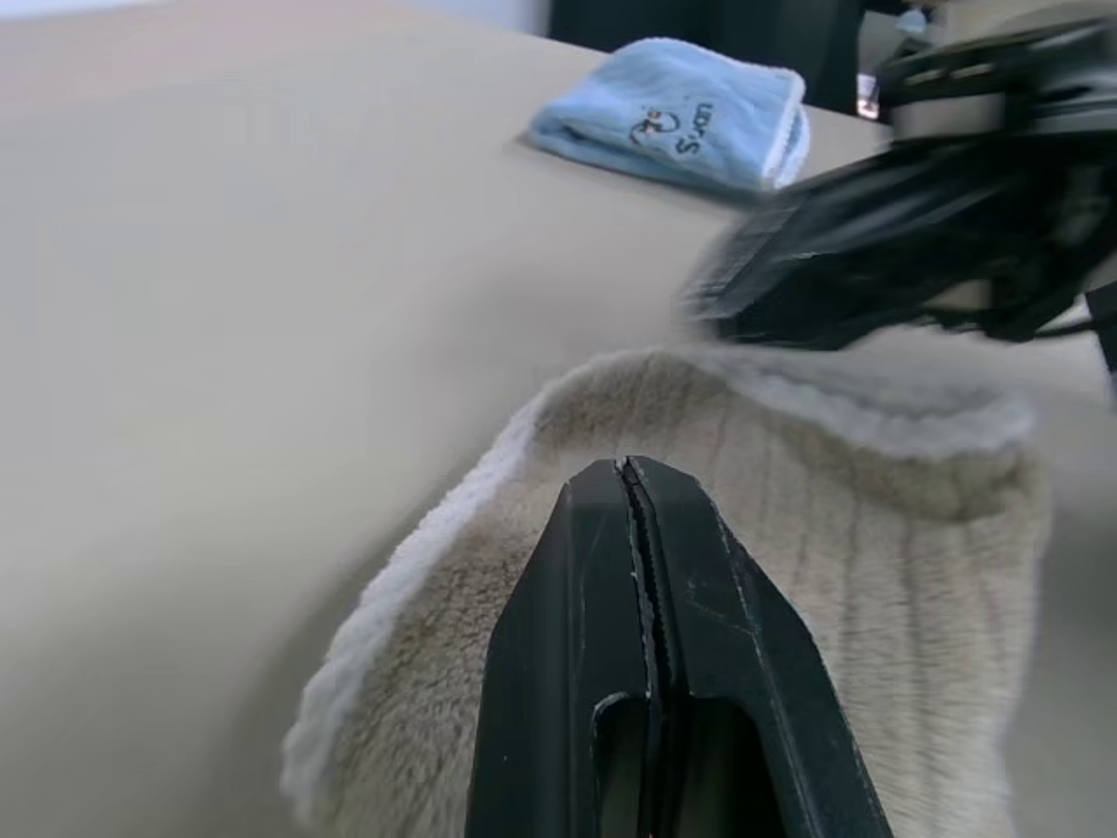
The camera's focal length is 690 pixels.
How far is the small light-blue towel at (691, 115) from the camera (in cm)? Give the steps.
Real span ≈ 15.7 cm
Edge pixels: (575, 88), (809, 144)
Span in the image = √((809 - 575)² + (144 - 88)²) = 241 px
Depth = focal length · real span / span in the image = 690 · 15.7 / 241 = 45.0 cm
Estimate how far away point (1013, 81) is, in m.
0.133
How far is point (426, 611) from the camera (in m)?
0.107
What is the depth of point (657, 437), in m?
0.148
